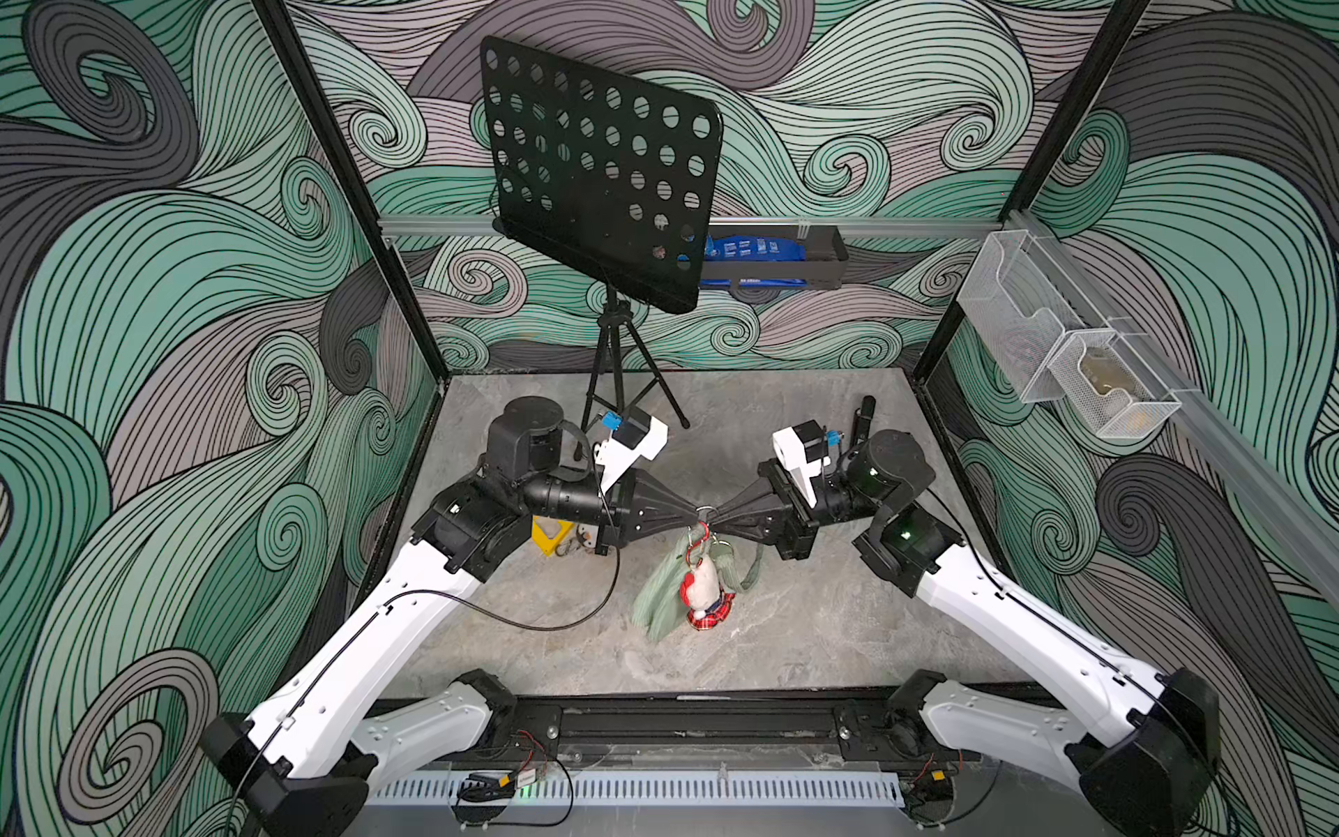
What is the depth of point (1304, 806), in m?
0.54
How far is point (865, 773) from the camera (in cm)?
71.9
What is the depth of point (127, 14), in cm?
53.7
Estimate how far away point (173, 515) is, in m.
0.58
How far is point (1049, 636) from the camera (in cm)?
44.2
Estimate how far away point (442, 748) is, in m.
0.57
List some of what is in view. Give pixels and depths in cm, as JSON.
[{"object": "black stapler", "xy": [864, 415], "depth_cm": 110.4}, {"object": "blue snack package", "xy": [732, 247], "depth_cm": 94.4}, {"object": "black base rail", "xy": [791, 728], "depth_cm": 75.9}, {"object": "black perforated music stand", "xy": [616, 177], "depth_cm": 68.3}, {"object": "white perforated cable duct", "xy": [859, 787], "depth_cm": 70.9}]
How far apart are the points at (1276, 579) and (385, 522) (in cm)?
132.4
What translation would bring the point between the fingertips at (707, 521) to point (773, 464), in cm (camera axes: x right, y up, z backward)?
7.8, 5.9, -2.4
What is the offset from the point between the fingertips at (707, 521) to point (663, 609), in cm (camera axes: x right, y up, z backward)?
-4.8, -9.9, -0.5
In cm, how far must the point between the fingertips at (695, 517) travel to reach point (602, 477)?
11.0
